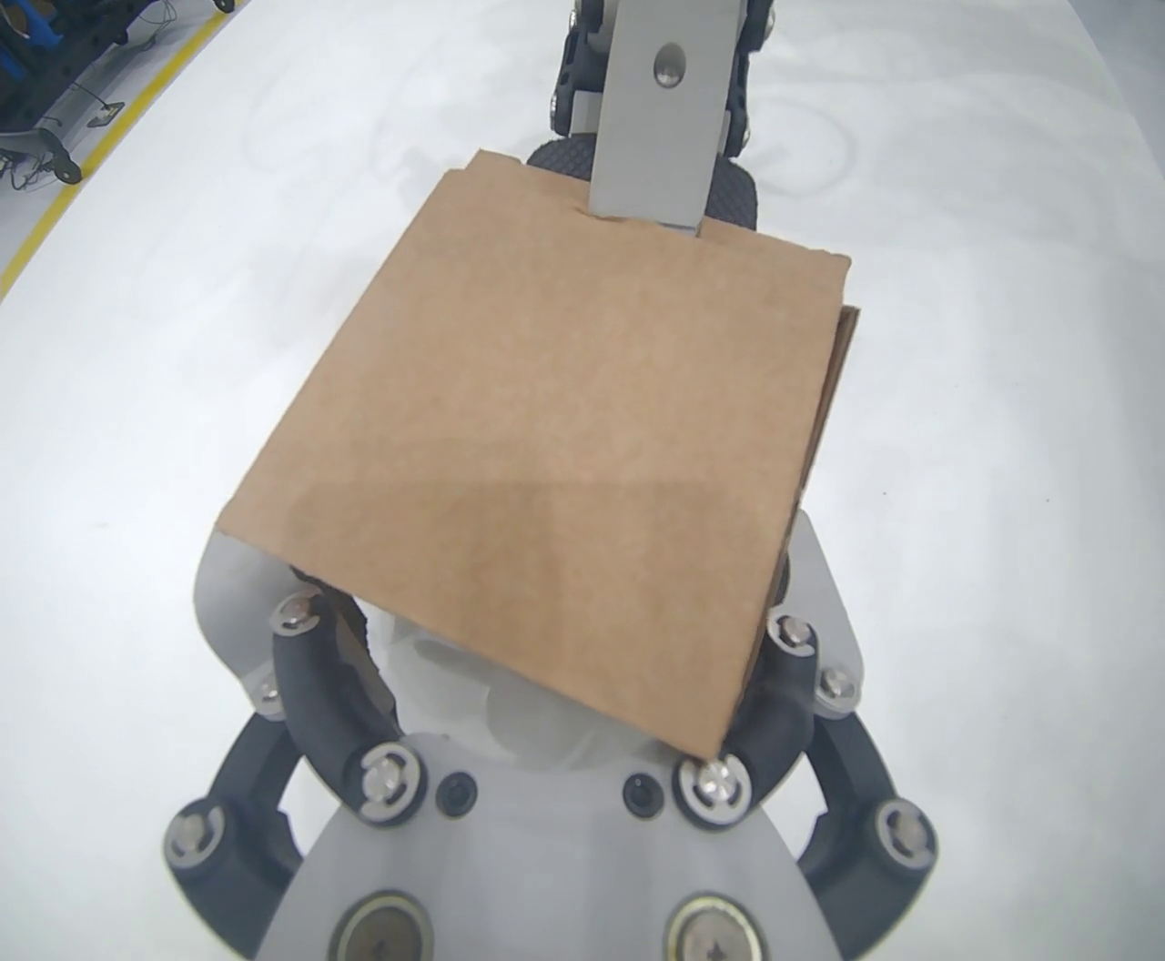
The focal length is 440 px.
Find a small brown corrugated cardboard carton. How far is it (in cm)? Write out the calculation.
Pixel: (552, 445)
Edges: (352, 312), (792, 517)
Span in the image = √((792 - 352)² + (517 - 312)²) = 485 px
Actual span ≈ 8.5 cm
Depth = focal length × actual span / span in the image = 440 × 8.5 / 485 = 7.7 cm
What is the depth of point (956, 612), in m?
0.132
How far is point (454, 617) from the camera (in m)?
0.065
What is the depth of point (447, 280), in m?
0.084
